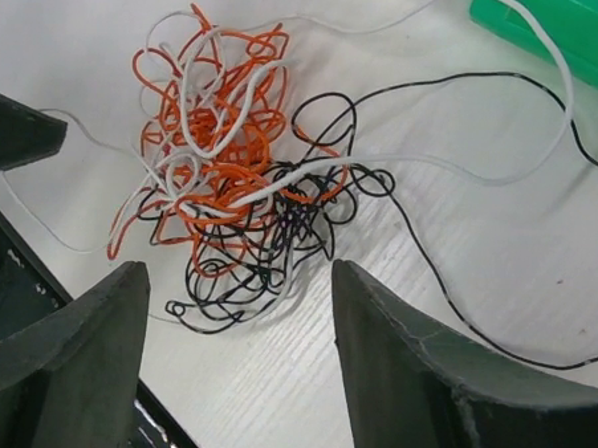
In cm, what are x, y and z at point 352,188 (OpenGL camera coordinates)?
(2.5, 1.7, -28.2)

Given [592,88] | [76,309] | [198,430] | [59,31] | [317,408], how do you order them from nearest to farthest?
[76,309], [592,88], [317,408], [198,430], [59,31]

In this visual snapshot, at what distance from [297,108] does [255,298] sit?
3.96 inches

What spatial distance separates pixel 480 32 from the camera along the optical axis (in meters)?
0.271

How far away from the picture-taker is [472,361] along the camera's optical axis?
0.279 feet

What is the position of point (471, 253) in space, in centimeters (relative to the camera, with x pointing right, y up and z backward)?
(7.4, -1.3, -26.0)

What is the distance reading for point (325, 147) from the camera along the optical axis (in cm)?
29.0

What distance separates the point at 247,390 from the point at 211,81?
166mm

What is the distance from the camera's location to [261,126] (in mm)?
299

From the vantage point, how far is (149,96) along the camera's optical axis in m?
0.334

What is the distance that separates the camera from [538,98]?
0.848ft

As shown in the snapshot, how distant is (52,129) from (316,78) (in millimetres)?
134

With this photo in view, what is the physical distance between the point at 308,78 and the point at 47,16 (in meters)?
0.205

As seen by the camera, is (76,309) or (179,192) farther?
(179,192)

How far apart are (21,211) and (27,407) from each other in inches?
13.02

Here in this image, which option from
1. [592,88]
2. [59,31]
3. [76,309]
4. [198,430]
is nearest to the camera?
[76,309]

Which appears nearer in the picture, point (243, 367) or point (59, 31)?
point (243, 367)

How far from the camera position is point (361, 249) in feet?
0.909

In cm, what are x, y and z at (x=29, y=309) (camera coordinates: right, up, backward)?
(-16.9, -5.4, -34.5)

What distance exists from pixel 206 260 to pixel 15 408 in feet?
0.776

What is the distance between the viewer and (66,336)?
90mm

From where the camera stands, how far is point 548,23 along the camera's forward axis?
0.224 metres

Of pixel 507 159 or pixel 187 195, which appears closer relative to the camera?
pixel 507 159
